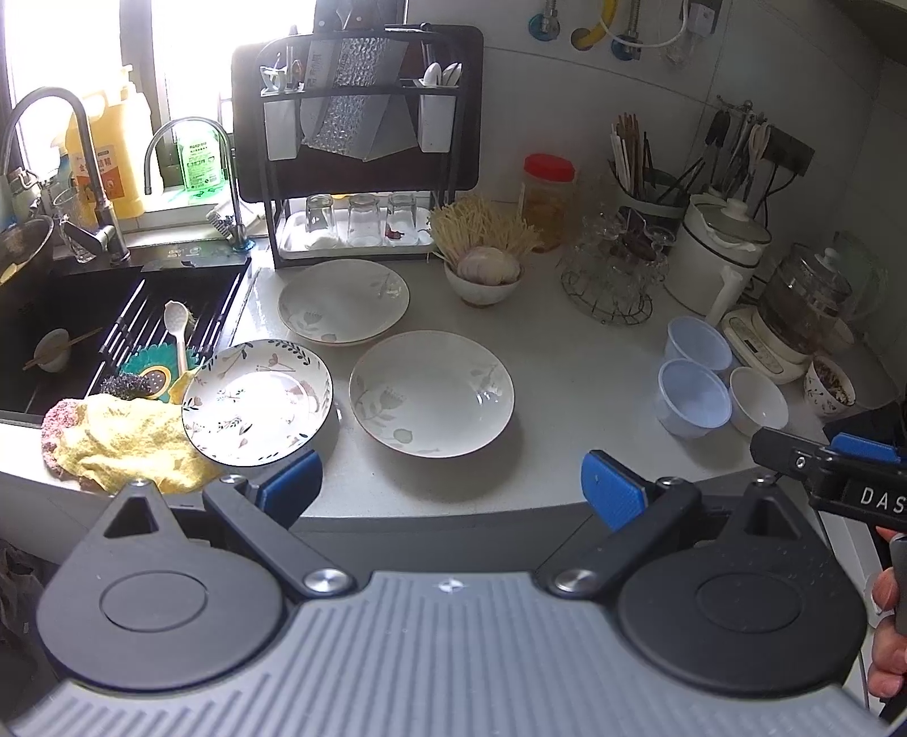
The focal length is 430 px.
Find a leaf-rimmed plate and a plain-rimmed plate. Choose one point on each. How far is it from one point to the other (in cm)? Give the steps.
Leaf-rimmed plate: pixel (257, 402), depth ~ 47.0 cm
Plain-rimmed plate: pixel (431, 392), depth ~ 50.8 cm
Gap across the image ~ 20.9 cm
Depth gap = 50.8 - 47.0 = 3.8 cm
Distance = sqrt(gap across the image**2 + depth gap**2) = sqrt(20.9**2 + 3.8**2) = 21.2 cm
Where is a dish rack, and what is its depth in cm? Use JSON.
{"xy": [363, 170], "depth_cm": 62.0}
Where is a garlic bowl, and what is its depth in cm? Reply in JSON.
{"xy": [485, 278], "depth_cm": 57.4}
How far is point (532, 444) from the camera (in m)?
0.479
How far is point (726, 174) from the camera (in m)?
0.691
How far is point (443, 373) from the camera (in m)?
0.528
